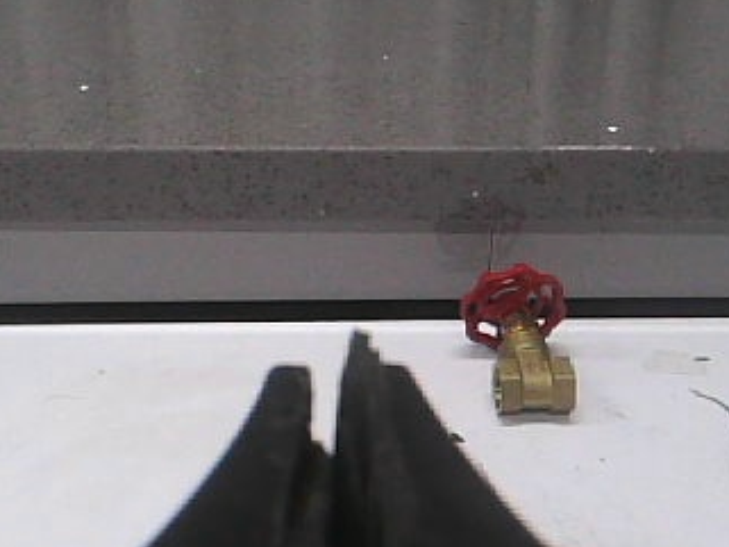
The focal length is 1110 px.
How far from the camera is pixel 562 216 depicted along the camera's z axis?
0.57 metres

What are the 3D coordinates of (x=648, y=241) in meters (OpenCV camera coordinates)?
(0.148, -0.017, 0.585)

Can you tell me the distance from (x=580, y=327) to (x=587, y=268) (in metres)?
0.03

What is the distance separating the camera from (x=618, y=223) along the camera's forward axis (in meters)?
0.58

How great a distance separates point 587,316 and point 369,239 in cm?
12.5

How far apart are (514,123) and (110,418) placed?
0.26 meters

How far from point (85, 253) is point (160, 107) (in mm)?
95

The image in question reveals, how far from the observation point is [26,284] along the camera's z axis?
22.75 inches

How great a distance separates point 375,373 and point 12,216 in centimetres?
47.5

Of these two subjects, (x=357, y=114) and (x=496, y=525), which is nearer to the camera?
(x=496, y=525)

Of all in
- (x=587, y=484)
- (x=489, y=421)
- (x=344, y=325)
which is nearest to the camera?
(x=587, y=484)

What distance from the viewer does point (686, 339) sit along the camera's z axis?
0.58 metres

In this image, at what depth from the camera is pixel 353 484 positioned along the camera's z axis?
0.11m

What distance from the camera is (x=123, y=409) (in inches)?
19.91

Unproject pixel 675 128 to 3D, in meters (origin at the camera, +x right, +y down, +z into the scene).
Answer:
(0.164, -0.077, 0.587)

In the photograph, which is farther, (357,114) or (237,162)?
(357,114)

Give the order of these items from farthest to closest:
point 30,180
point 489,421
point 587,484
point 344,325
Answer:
point 344,325 → point 30,180 → point 489,421 → point 587,484

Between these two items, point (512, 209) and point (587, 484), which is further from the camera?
point (512, 209)

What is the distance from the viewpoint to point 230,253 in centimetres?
57.7

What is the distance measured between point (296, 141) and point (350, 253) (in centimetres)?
6.6

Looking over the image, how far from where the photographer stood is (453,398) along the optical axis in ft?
1.71

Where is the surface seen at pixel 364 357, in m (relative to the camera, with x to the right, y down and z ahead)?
(0.000, 0.009, 0.127)

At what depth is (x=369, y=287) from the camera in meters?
0.59
